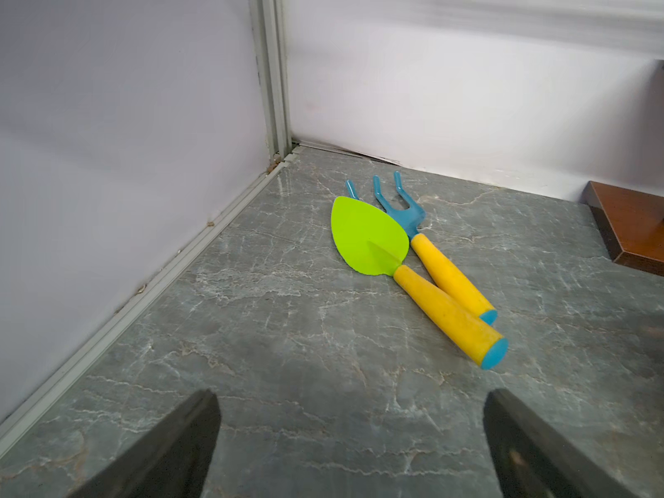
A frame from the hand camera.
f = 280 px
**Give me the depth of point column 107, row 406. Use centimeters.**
18.7 centimeters.

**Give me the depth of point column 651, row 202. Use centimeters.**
33.2 centimeters.

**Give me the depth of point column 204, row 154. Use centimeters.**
35.2 centimeters.

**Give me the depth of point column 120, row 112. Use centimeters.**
25.0 centimeters.

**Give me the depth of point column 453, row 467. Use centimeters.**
16.2 centimeters.

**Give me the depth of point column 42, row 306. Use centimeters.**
23.1 centimeters.

